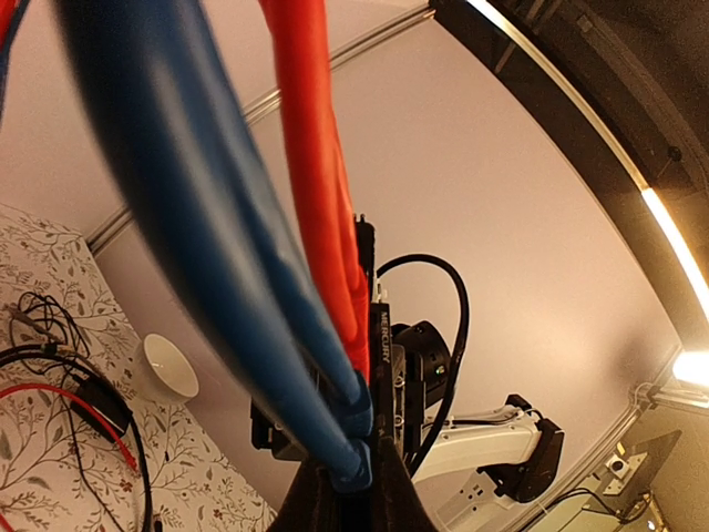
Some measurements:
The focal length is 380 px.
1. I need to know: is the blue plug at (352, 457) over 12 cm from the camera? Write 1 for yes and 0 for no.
0
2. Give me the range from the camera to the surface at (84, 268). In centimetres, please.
56.0 cm from the camera.
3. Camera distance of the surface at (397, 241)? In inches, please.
It's 28.0 in away.
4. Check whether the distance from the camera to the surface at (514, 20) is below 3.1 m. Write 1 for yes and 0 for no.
1
